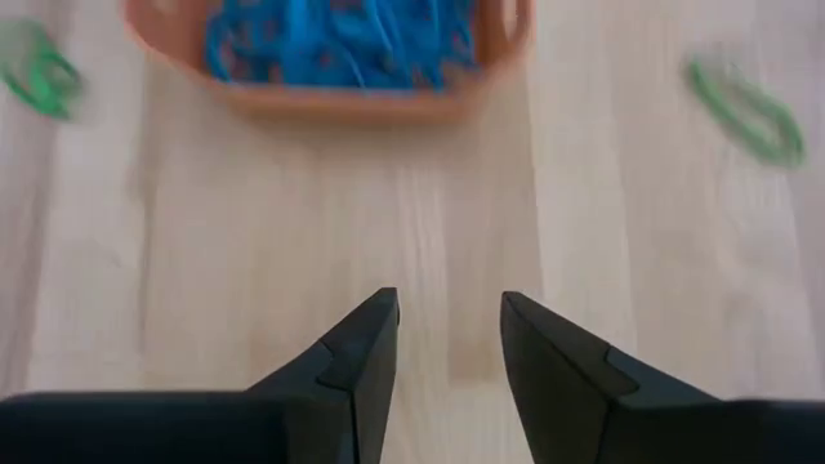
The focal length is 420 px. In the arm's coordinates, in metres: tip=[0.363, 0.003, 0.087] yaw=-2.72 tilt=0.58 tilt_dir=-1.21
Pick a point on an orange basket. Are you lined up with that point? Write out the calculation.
Orange basket: at (322, 103)
Going straight down, the gripper lands at: (429, 315)
Gap right in the image ≈ -0.048 m
Gap up in the image ≈ 0.089 m
Image right, in the arm's axes = (cos(yaw), sin(yaw)) = (cos(-2.72), sin(-2.72)) = (-0.912, -0.409)
Image up, in the arm's axes = (-sin(yaw), cos(yaw)) = (0.409, -0.912)
Move = gap right × image right + gap up × image up = -0.048 × (-0.912, -0.409) + 0.089 × (0.409, -0.912) = (0.080, -0.062) m
Target = tip + move = (0.363, 0.003) + (0.080, -0.062) = (0.443, -0.059) m
Distance to move = √(0.080² + (-0.062)²) = 0.101 m
Lined up (within 0.02 m)? 0.101 ≥ 0.02, so no
